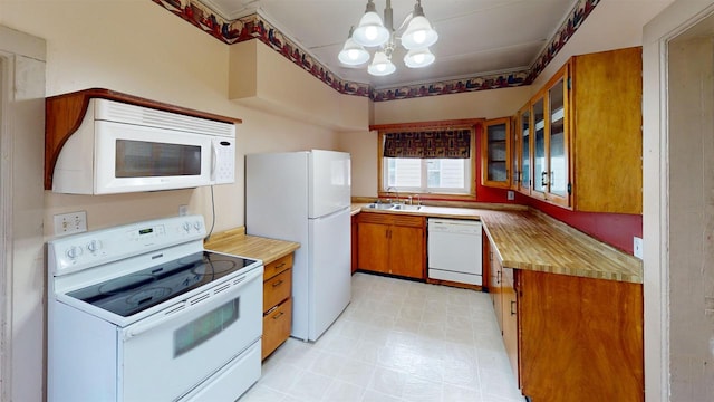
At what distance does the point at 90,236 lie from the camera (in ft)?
4.66

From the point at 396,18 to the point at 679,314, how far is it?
2519mm

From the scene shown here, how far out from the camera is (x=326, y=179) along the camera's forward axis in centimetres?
246

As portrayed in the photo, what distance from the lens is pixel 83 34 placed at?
57.3 inches

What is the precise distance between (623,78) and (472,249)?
220cm

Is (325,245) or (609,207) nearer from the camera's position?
(609,207)

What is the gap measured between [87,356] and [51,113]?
112cm

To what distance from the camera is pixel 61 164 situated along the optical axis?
50.4 inches

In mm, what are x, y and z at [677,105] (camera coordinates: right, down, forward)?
(1336, -397, 1155)

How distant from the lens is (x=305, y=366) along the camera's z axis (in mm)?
2055

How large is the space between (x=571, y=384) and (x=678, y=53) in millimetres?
1672

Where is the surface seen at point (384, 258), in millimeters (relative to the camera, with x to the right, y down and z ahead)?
(364, 764, 3691)

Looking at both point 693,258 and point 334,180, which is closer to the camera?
point 693,258

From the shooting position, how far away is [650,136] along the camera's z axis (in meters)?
1.26

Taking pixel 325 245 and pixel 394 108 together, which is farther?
pixel 394 108

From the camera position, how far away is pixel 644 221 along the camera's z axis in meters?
1.33

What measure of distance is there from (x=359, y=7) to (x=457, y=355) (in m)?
2.82

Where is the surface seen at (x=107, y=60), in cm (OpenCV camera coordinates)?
(-140, -79, 156)

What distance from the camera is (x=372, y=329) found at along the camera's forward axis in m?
2.53

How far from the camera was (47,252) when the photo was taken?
4.34ft

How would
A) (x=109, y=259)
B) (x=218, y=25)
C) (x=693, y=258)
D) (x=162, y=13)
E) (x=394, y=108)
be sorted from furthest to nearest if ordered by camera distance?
(x=394, y=108)
(x=218, y=25)
(x=162, y=13)
(x=109, y=259)
(x=693, y=258)

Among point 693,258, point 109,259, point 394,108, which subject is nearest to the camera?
point 693,258

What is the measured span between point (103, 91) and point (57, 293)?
3.14ft
